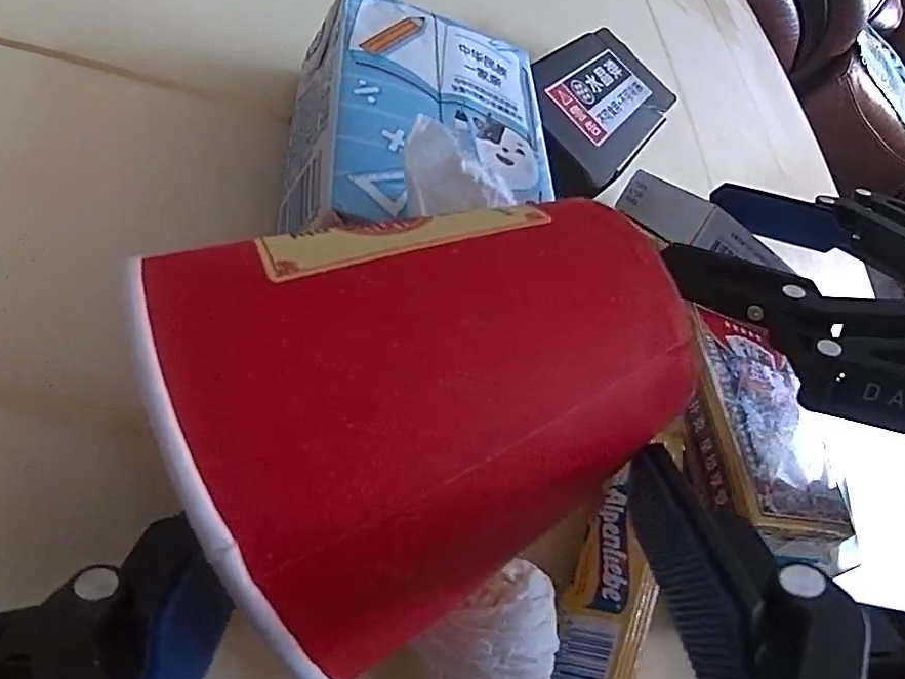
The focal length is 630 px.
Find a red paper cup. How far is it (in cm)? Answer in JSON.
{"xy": [376, 407], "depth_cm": 8.0}
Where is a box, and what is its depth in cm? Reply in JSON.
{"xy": [387, 65], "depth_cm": 15.5}
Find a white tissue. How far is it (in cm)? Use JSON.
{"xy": [490, 652], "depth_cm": 11.1}
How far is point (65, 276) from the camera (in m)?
0.131
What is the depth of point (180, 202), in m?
0.156
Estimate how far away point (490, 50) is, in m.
0.179
